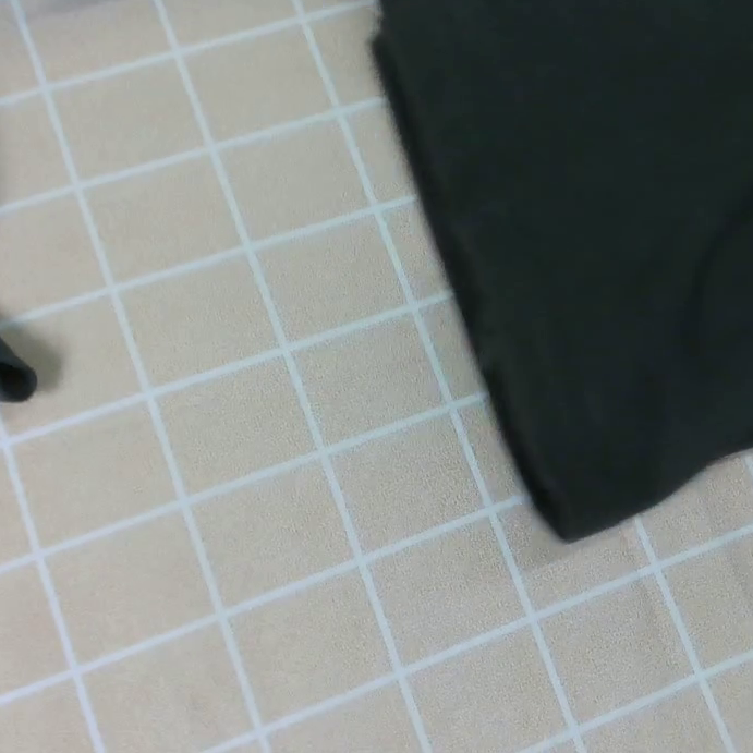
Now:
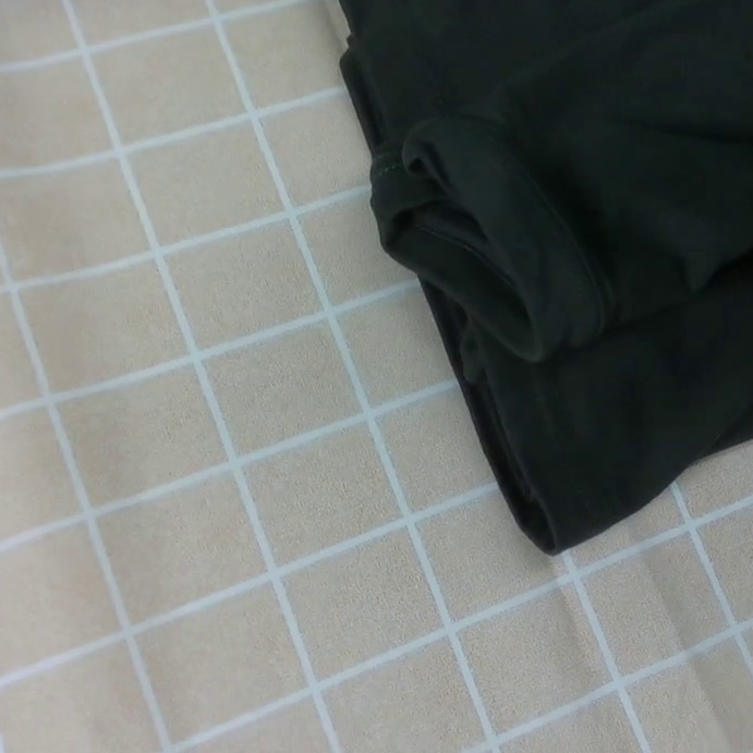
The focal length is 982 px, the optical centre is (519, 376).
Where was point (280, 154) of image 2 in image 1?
[364, 152]
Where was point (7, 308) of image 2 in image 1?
[109, 308]
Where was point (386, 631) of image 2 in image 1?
[469, 619]
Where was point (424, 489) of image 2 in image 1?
[505, 480]
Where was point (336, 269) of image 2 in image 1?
[418, 264]
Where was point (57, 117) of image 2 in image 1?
[152, 119]
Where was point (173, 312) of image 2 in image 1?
[263, 306]
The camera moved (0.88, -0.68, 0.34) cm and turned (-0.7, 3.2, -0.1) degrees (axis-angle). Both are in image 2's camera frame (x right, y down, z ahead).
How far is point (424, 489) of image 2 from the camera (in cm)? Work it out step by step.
Same point in image 1: (505, 480)
Lens distortion: small
Corrected for the turn = (505, 480) rotated by (0.7, -3.2, 0.1) degrees = (450, 468)
Shift in x = 450 - 424 = 26 px
Pixels from centre = 450 - 519 = -69 px
Depth = (focal length * move right - pixels from centre * move ahead) / shift = (982 * 0.88 - (-69) * 0.34) / 26 = (864.16 - (-23.46)) / 26 = 887.62 / 26 = 34.1 cm
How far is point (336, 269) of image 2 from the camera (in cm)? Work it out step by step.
Same point in image 1: (418, 264)
Lens distortion: small
Corrected for the turn = (418, 264) rotated by (0.7, -3.2, 0.1) degrees = (362, 251)
Shift in x = 362 - 336 = 26 px
Pixels from centre = 362 - 519 = -157 px
Depth = (focal length * move right - pixels from centre * move ahead) / shift = (982 * 0.88 - (-157) * 0.34) / 26 = (864.16 - (-53.38)) / 26 = 917.54 / 26 = 35.3 cm
